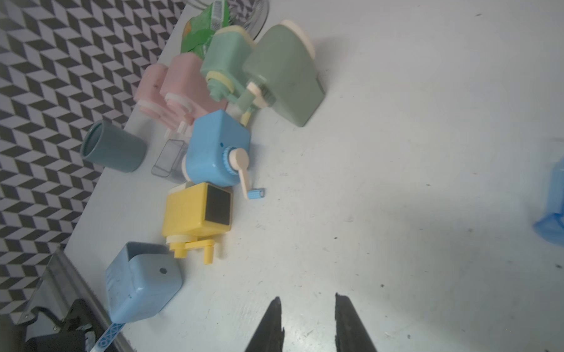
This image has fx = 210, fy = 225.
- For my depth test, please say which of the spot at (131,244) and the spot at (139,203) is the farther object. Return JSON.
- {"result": "spot at (139,203)"}
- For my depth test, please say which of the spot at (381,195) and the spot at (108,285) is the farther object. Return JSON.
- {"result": "spot at (108,285)"}
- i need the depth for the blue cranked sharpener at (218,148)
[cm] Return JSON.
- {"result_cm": 25.2}
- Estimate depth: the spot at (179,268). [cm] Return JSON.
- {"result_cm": 27.8}
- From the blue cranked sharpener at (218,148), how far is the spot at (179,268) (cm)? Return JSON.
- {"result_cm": 16.0}
